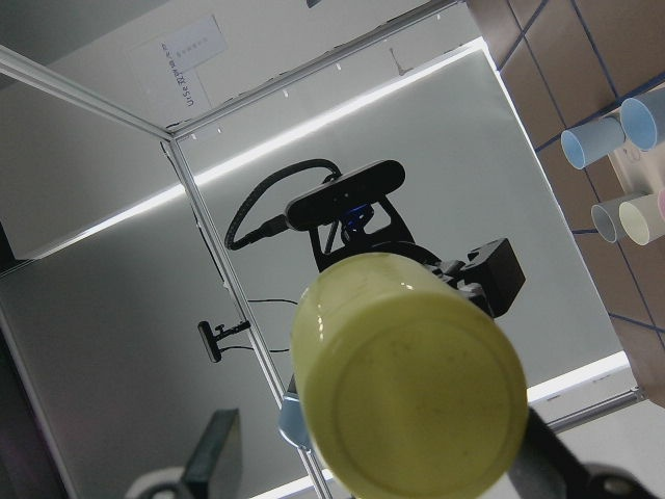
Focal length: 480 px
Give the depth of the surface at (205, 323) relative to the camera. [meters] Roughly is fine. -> 1.41 m.
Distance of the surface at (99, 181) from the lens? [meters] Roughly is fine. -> 2.58 m.
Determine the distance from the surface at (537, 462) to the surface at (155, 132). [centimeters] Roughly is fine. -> 140 cm.
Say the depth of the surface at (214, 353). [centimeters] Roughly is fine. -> 141 cm.
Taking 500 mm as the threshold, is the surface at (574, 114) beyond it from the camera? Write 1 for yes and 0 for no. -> 1
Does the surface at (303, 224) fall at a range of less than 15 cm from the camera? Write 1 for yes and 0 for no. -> 0
